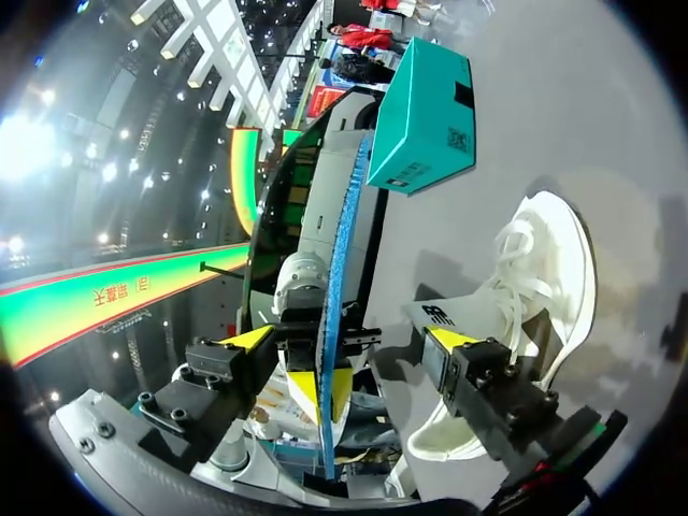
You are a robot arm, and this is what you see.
> distance from the surface at [313, 195] to the surface at [312, 330]?
a: 171.2 cm
b: 242.7 cm
b
> For this image, determine the depth of the surface at [462, 138].
a: 22.1 cm
b: 33.9 cm
b
> How far away from the viewer does the surface at [312, 330] sit?
a: 4.5 cm
b: 9.8 cm
c: 2.1 cm
d: 21.2 cm
d
